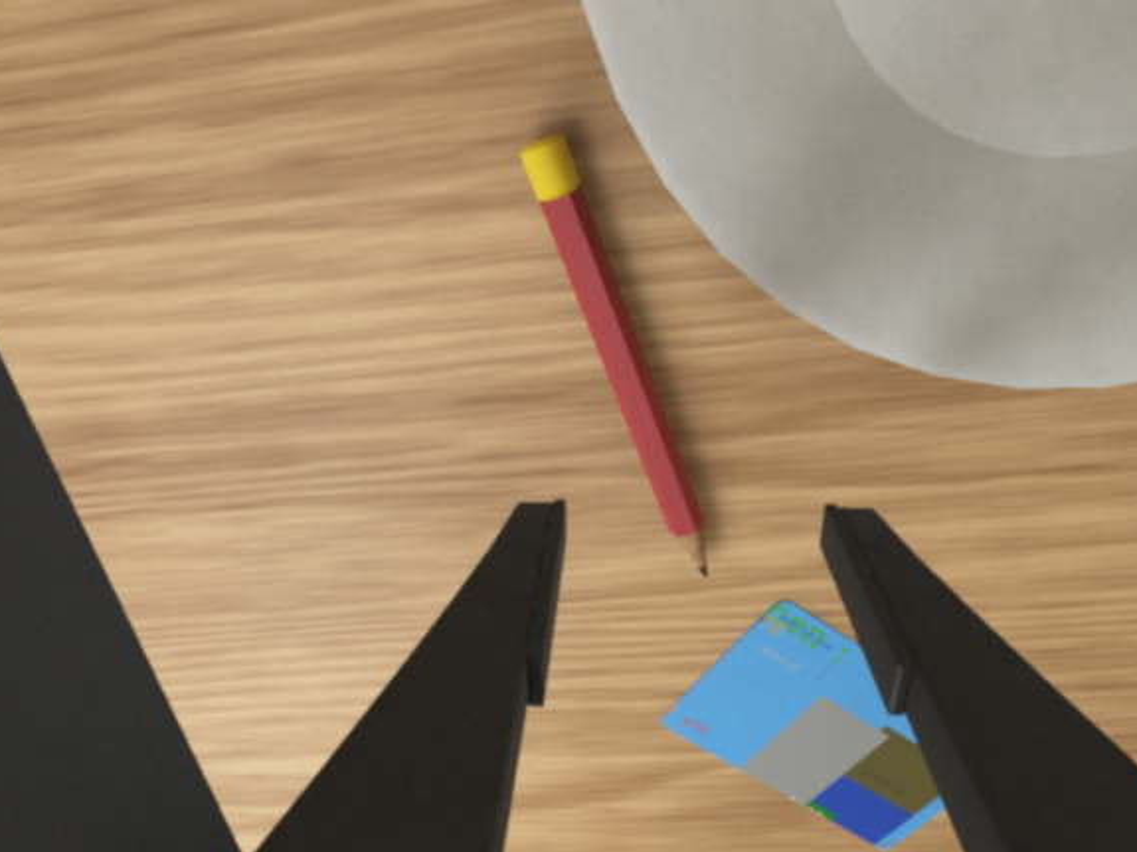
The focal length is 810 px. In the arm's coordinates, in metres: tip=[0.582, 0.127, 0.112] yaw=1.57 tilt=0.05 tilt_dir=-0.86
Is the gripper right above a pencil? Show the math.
Pencil: pixel (615, 339)
Where the gripper would land: (684, 386)
Offset right in the picture ≈ -0.015 m
Offset up in the picture ≈ 0.013 m
Picture right, in the arm's axes = (cos(yaw), sin(yaw)) = (cos(1.57), sin(1.57)) = (0.001, 1.000)
Picture up, in the arm's axes = (-sin(yaw), cos(yaw)) = (-1.000, 0.001)
Move = offset right × picture right + offset up × picture up = -0.015 × (0.001, 1.000) + 0.013 × (-1.000, 0.001) = (-0.013, -0.015) m
New position = tip + move = (0.582, 0.127) + (-0.013, -0.015) = (0.569, 0.112) m
Distance to move = √((-0.013)² + (-0.015)²) = 0.01985 m
Lined up (within 0.02 m)? 0.01985 < 0.02, so yes
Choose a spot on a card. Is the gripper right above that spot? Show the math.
Card: pixel (811, 726)
Where the gripper would land: (684, 386)
Offset right in the picture ≈ 0.040 m
Offset up in the picture ≈ -0.099 m
Picture right, in the arm's axes = (cos(yaw), sin(yaw)) = (cos(1.57), sin(1.57)) = (0.001, 1.000)
Picture up, in the arm's axes = (-sin(yaw), cos(yaw)) = (-1.000, 0.001)
Move = offset right × picture right + offset up × picture up = 0.040 × (0.001, 1.000) + (-0.099) × (-1.000, 0.001) = (0.099, 0.040) m
New position = tip + move = (0.582, 0.127) + (0.099, 0.040) = (0.681, 0.167) m
Distance to move = √(0.099² + 0.040²) = 0.107 m
Lined up (within 0.02 m)? 0.107 ≥ 0.02, so no
